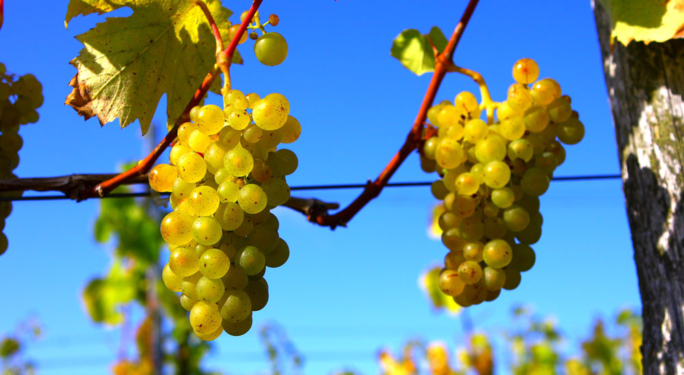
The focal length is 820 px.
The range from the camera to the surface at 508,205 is 510 mm.
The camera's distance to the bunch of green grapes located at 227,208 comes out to 459 mm.
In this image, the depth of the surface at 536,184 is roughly 513 mm.
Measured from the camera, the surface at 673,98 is 530 mm away.
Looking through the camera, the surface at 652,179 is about 527 mm away.
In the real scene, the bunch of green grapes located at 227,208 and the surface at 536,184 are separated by 194 mm, point to point.
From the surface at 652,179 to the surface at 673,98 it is 55 mm.
